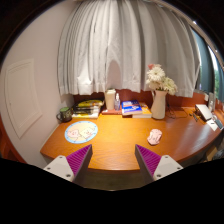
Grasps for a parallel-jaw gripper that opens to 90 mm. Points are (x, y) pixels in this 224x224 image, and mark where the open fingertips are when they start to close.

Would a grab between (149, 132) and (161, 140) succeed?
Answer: Yes

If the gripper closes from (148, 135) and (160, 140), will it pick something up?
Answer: Yes

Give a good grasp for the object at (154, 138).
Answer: [[147, 135], [161, 141]]

